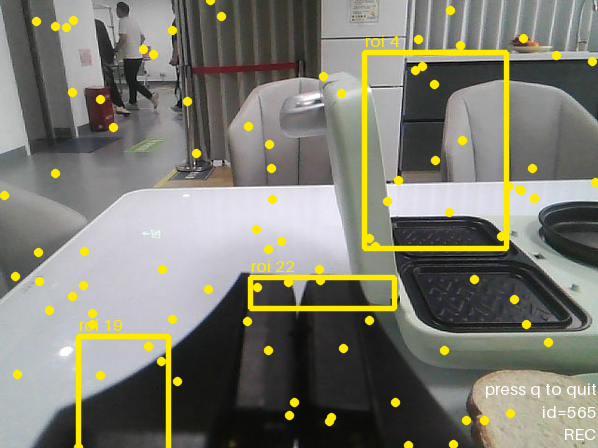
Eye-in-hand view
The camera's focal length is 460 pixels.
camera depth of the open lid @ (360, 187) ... 32 cm
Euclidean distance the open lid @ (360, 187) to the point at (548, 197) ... 67 cm
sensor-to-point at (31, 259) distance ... 70 cm
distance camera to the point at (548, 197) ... 84 cm
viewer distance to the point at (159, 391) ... 7 cm
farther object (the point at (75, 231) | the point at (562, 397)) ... the point at (75, 231)
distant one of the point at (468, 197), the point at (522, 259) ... the point at (468, 197)
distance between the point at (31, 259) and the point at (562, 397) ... 70 cm
